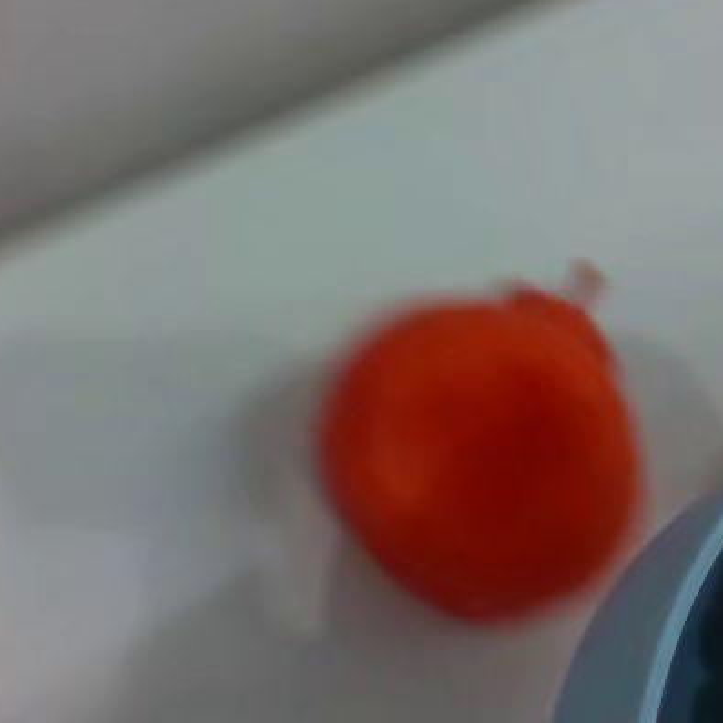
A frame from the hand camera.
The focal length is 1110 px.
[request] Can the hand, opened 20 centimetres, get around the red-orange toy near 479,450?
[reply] Yes
